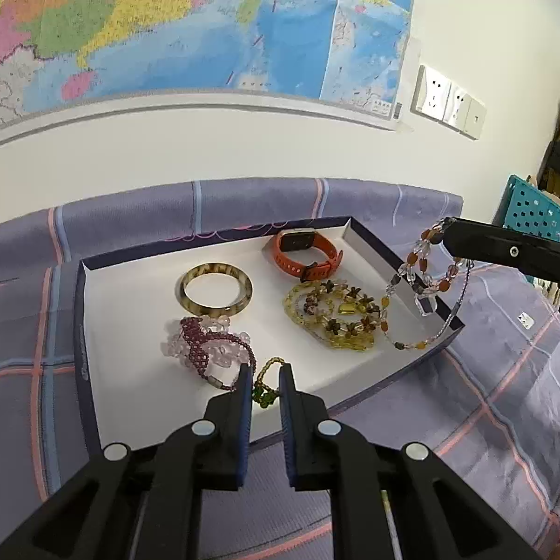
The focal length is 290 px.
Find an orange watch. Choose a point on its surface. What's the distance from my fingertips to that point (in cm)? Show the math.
Where the fingertips would meet: pixel (262, 375), depth ≈ 13.1 cm
Orange watch: pixel (291, 240), depth ≈ 29.5 cm
Forward = object depth − fingertip depth = 29.5 − 13.1 = 16.4 cm
Right of the fingertips ≈ 3.0 cm
Down from the fingertips ≈ -9.8 cm
Total distance = √(forward² + right² + down²) = √(16.4² + 3.0² + (-9.8)²) = 19.3 cm
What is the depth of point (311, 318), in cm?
23.5
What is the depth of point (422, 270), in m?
0.147
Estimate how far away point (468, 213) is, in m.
0.606
